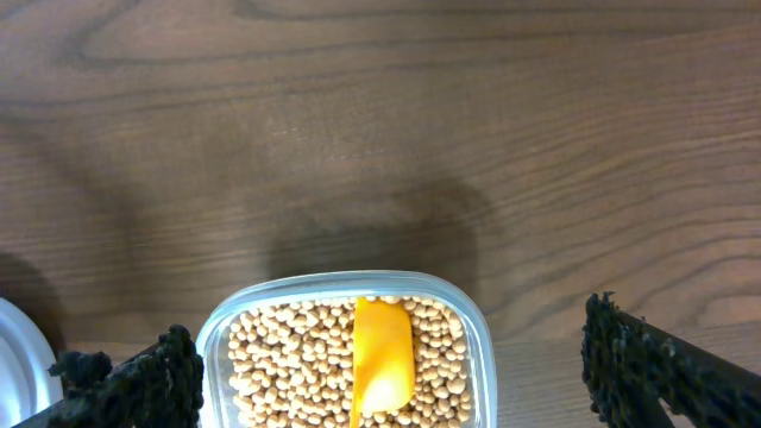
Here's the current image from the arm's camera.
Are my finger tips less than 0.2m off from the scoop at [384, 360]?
yes
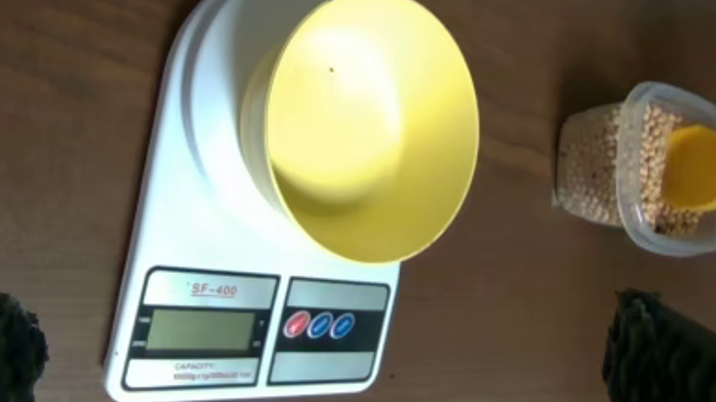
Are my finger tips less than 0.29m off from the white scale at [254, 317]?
yes
